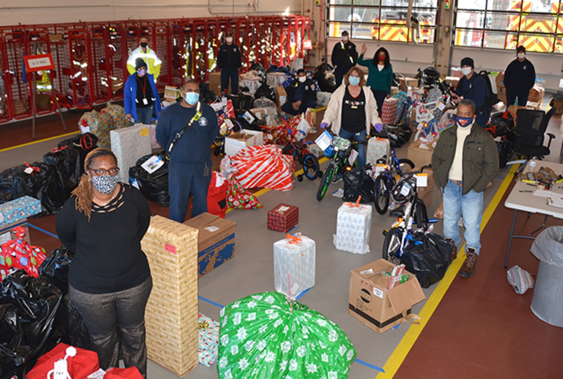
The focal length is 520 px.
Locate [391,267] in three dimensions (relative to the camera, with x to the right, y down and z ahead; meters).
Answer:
(1.05, 0.75, 5.04)

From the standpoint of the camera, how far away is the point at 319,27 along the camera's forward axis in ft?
68.0

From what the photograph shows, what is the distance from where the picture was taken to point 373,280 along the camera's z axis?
15.5ft

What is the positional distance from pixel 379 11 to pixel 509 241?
14841 mm

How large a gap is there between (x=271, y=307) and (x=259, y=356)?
1.13 feet

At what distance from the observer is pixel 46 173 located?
6980 mm

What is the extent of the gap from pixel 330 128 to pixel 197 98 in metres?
2.94

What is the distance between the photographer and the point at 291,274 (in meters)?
5.18

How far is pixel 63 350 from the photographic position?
321 centimetres

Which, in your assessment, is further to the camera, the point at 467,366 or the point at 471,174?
the point at 471,174

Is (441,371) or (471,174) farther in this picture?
(471,174)

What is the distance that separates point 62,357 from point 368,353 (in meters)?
2.50

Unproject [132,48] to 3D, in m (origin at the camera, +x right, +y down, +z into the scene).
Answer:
(-3.91, -3.69, 13.77)

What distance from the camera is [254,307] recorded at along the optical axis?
371 centimetres

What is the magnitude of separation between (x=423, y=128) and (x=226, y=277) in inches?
204

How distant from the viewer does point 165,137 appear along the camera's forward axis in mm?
5750

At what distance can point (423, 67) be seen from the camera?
733 inches

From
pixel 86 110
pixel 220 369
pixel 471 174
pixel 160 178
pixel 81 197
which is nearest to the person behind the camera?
pixel 81 197

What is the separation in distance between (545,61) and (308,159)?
11556mm

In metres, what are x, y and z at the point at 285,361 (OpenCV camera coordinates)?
(0.02, 1.15, 3.50)

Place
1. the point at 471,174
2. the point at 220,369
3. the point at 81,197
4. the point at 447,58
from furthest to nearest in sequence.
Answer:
the point at 447,58 > the point at 471,174 > the point at 220,369 > the point at 81,197

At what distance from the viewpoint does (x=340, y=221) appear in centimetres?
611

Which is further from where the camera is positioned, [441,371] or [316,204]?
[316,204]
